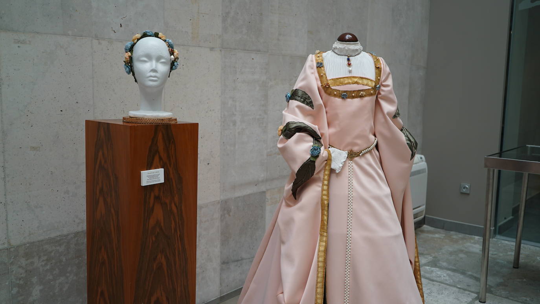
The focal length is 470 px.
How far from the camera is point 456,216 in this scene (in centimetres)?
457

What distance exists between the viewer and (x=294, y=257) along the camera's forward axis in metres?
2.04

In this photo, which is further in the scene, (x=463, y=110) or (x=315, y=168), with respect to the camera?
(x=463, y=110)

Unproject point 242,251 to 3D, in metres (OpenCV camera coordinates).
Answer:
(-0.18, 0.65, 3.05)

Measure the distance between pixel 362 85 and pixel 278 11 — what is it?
1134mm

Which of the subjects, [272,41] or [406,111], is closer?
[272,41]

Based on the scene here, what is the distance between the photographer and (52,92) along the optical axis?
6.61 ft

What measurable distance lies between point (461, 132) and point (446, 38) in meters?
0.92

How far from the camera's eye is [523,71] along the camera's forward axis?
419cm

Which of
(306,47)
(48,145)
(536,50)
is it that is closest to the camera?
(48,145)

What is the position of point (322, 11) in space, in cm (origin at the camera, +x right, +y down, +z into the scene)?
(38, -102, 343)

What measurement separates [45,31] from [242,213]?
5.19 ft

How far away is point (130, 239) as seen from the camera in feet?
5.81

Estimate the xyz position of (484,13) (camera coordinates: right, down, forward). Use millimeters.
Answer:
(1948, -1251, 4254)

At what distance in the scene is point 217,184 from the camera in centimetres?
283

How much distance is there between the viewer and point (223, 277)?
2943 millimetres

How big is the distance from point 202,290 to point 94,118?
125 centimetres

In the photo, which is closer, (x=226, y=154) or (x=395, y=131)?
(x=395, y=131)

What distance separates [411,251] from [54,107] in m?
1.82

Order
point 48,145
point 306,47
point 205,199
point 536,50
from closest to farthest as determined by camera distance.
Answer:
point 48,145 < point 205,199 < point 306,47 < point 536,50

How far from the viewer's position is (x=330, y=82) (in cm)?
218

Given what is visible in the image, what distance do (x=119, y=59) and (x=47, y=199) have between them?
2.37ft

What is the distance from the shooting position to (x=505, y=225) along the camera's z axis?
14.3 feet
